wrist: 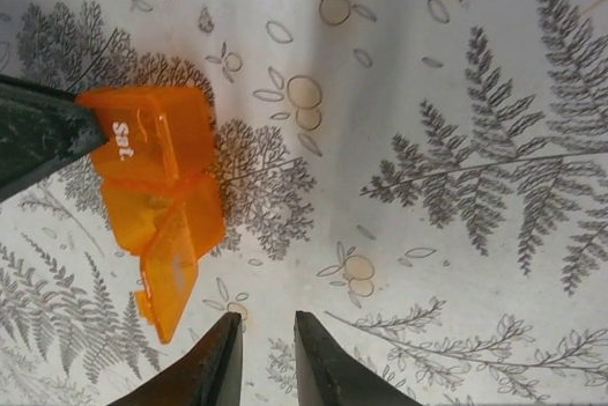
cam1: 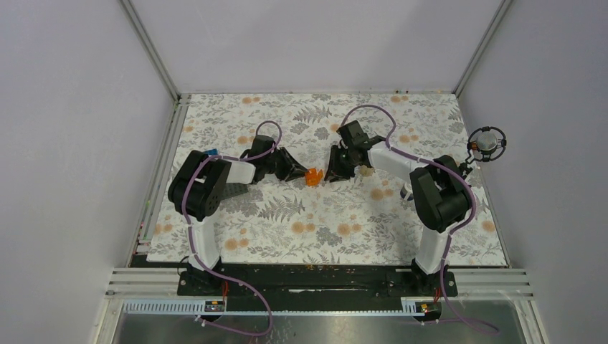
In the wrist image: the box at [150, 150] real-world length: 6.8 centimetres.
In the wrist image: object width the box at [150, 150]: 4.0 centimetres.
